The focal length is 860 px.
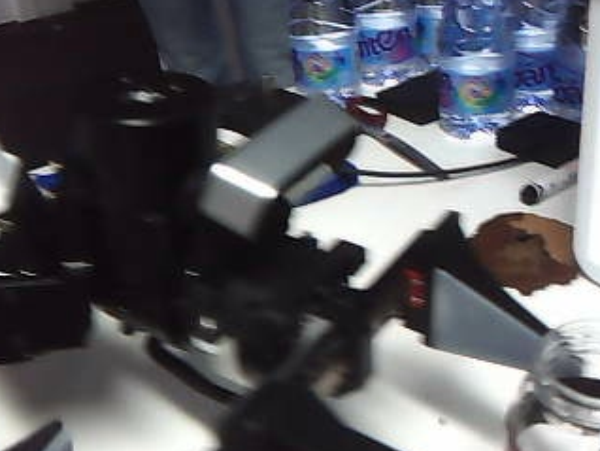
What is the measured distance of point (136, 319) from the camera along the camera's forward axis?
15.25 inches

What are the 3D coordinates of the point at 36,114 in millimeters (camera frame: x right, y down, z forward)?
(-840, -356, 2763)

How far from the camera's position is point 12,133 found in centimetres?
266.3

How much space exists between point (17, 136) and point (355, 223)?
218.2cm

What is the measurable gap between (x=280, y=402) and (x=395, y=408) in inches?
7.88

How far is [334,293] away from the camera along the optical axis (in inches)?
13.43

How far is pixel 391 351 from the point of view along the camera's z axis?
52.5 cm

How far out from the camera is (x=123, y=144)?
340mm

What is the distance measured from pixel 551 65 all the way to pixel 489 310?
0.469m

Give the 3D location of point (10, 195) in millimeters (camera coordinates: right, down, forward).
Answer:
(-129, -14, 386)

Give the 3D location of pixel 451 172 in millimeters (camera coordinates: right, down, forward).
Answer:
(126, -44, 709)

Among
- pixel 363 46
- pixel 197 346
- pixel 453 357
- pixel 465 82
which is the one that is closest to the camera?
pixel 197 346

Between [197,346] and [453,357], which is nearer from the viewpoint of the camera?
[197,346]

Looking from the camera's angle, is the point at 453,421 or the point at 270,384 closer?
the point at 270,384

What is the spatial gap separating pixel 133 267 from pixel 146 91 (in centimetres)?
7.5

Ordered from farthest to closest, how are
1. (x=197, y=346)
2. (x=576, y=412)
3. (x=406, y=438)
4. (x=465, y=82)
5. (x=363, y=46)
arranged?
(x=363, y=46), (x=465, y=82), (x=406, y=438), (x=197, y=346), (x=576, y=412)

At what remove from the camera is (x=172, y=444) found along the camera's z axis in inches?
18.78

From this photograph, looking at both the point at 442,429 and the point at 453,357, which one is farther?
the point at 453,357

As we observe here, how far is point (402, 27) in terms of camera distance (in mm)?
874

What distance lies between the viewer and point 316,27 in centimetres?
82.5

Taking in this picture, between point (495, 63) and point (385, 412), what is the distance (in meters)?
0.380

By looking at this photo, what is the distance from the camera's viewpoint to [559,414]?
29.7 centimetres

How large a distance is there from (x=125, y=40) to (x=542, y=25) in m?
2.711
